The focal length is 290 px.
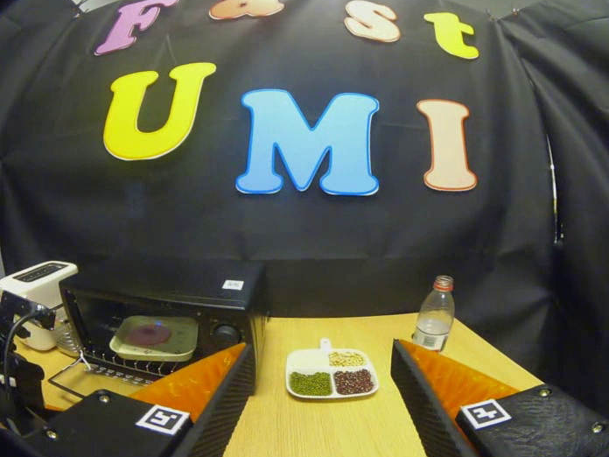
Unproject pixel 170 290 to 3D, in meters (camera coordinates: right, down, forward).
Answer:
(-0.204, 0.105, 0.381)

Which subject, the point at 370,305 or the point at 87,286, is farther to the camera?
the point at 370,305

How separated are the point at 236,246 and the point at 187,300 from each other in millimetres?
276

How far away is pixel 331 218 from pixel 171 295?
0.39m

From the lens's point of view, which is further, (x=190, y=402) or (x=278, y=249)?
(x=278, y=249)

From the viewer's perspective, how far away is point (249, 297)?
15.18 inches

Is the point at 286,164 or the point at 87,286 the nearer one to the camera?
the point at 87,286

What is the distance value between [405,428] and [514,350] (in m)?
0.67

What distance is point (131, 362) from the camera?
0.34 m

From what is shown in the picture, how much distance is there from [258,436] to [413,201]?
2.032 ft

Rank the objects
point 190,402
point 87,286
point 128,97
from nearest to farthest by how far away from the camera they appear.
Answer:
1. point 190,402
2. point 87,286
3. point 128,97

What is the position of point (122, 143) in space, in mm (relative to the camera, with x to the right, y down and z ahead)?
(-472, -249, 579)

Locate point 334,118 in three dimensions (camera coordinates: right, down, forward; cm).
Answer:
(6.7, -28.8, 60.0)

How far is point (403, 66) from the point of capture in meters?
0.61

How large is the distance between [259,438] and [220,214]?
50.4cm

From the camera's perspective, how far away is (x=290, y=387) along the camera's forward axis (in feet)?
1.26

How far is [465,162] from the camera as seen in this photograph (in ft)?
2.06

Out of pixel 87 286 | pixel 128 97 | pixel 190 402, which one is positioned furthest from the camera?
pixel 128 97

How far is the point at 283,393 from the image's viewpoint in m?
0.38

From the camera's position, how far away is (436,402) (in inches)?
2.91

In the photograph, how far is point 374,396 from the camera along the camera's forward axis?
14.39 inches

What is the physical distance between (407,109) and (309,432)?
0.77 m

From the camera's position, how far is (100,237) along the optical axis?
2.000ft
